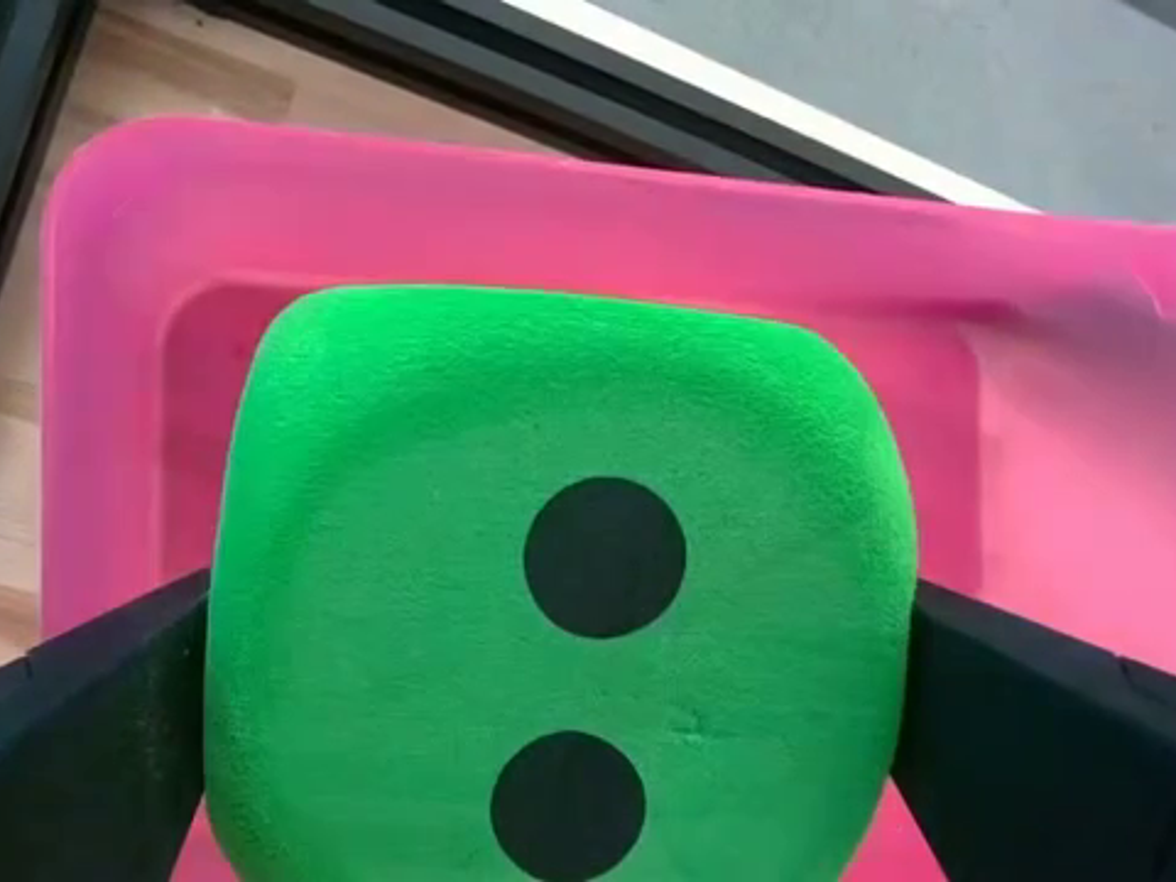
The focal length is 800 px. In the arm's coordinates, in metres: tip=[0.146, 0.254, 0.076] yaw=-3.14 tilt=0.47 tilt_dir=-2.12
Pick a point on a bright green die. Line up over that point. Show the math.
Bright green die: pixel (564, 586)
Where the gripper would land: (545, 586)
Gap right in the image ≈ -0.006 m, ignoring height (the point only appears right of the landing spot because of the viewpoint)
Gap up in the image ≈ 0.003 m
Image right, in the arm's axes = (cos(yaw), sin(yaw)) = (cos(-3.14), sin(-3.14)) = (-1.000, -0.002)
Image up, in the arm's axes = (-sin(yaw), cos(yaw)) = (0.002, -1.000)
Move = gap right × image right + gap up × image up = -0.006 × (-1.000, -0.002) + 0.003 × (0.002, -1.000) = (0.006, -0.003) m
Target = tip + move = (0.146, 0.254) + (0.006, -0.003) = (0.152, 0.251) m
Length of the move = √(0.006² + (-0.003)²) = 0.007 m
Already lined up (within 0.02 m)? 0.007 < 0.02, so yes
